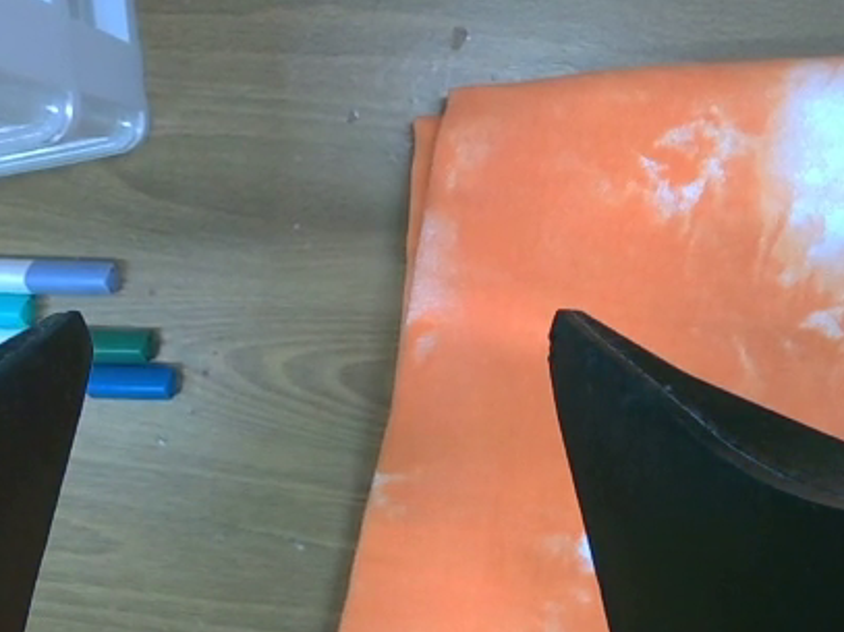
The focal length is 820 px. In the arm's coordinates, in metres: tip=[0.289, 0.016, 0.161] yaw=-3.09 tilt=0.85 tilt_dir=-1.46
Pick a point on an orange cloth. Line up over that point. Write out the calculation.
Orange cloth: pixel (760, 220)
Where the gripper would land: (357, 269)
Error right in the image ≈ 0.128 m
Error up in the image ≈ 0.017 m
Image right, in the arm's axes = (cos(yaw), sin(yaw)) = (cos(-3.09), sin(-3.09)) = (-0.999, -0.052)
Image up, in the arm's axes = (-sin(yaw), cos(yaw)) = (0.052, -0.999)
Move = error right × image right + error up × image up = 0.128 × (-0.999, -0.052) + 0.017 × (0.052, -0.999) = (-0.127, -0.024) m
New position = tip + move = (0.289, 0.016) + (-0.127, -0.024) = (0.162, -0.008) m
Distance to move = √((-0.127)² + (-0.024)²) = 0.129 m
Lined up before the move (within 0.02 m)? 0.129 ≥ 0.02, so no
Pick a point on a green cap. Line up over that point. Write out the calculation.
Green cap: pixel (7, 311)
Where the gripper would land: (357, 269)
Error right in the image ≈ -0.126 m
Error up in the image ≈ -0.014 m
Image right, in the arm's axes = (cos(yaw), sin(yaw)) = (cos(-3.09), sin(-3.09)) = (-0.999, -0.052)
Image up, in the arm's axes = (-sin(yaw), cos(yaw)) = (0.052, -0.999)
Move = error right × image right + error up × image up = -0.126 × (-0.999, -0.052) + (-0.014) × (0.052, -0.999) = (0.125, 0.021) m
New position = tip + move = (0.289, 0.016) + (0.125, 0.021) = (0.414, 0.037) m
Distance to move = √(0.125² + 0.021²) = 0.127 m
Lined up before the move (within 0.02 m)? 0.127 ≥ 0.02, so no
